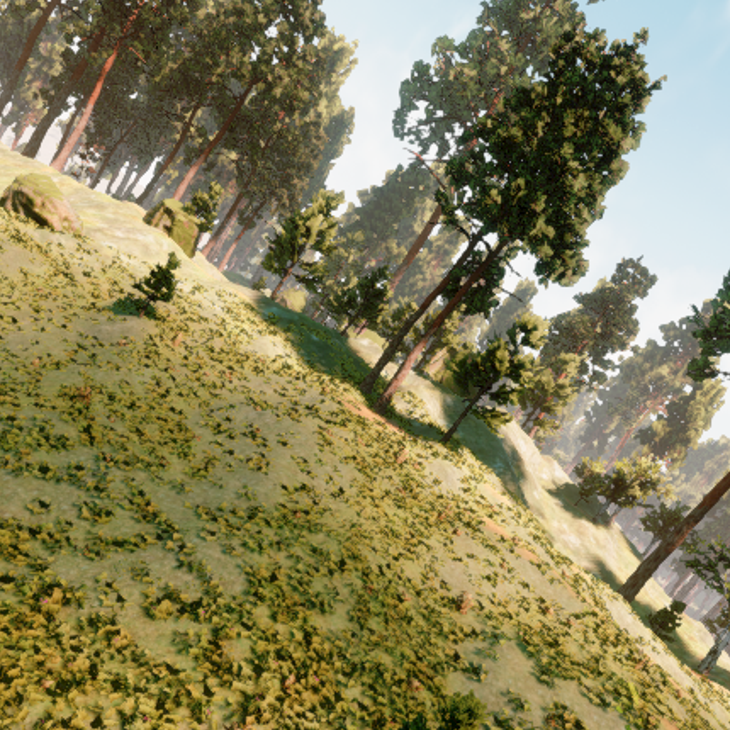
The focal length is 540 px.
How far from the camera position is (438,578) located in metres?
19.0

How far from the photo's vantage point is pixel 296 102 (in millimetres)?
58576

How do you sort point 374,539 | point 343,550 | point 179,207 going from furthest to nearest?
point 179,207
point 374,539
point 343,550

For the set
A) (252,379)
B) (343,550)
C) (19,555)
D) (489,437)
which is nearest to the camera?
(19,555)

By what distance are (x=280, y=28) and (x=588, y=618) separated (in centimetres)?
5654

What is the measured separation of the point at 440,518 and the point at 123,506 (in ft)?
42.5

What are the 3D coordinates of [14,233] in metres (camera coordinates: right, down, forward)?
(-19.56, -7.14, 30.60)

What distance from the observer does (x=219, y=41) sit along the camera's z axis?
55.4m

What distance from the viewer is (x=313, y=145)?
72.3 m

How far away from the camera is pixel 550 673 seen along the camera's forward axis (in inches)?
628

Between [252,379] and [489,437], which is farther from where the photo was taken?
[489,437]

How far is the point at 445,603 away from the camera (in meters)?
17.8

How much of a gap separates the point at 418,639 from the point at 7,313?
2306 cm

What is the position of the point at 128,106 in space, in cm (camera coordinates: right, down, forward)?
(-3095, -3301, 7428)

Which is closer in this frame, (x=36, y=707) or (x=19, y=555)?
(x=36, y=707)

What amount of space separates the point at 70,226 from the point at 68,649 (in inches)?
1214

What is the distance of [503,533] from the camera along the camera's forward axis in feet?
77.7

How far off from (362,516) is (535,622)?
7.25 metres

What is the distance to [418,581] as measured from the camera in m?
18.0

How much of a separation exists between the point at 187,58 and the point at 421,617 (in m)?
65.3

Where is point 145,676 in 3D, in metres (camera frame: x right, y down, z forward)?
(-4.65, 6.58, 10.51)

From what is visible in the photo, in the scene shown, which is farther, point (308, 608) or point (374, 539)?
point (374, 539)

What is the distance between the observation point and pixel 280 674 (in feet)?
38.9
